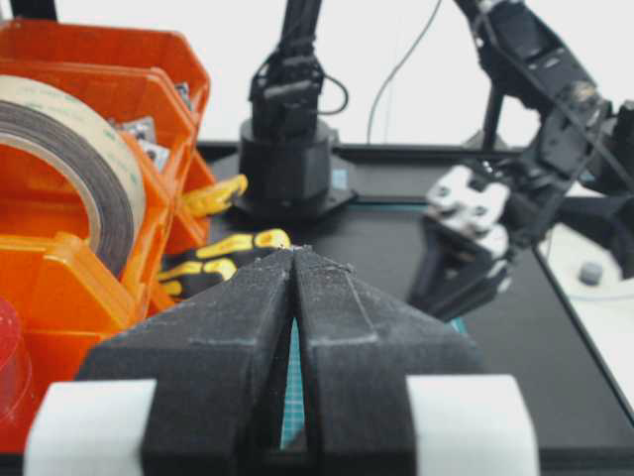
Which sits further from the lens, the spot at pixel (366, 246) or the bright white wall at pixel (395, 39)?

The bright white wall at pixel (395, 39) sits farther back.

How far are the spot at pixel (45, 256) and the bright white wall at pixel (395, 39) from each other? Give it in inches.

Approximately 49.2 inches.

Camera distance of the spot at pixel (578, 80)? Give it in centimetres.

Depth: 45.3 centimetres.

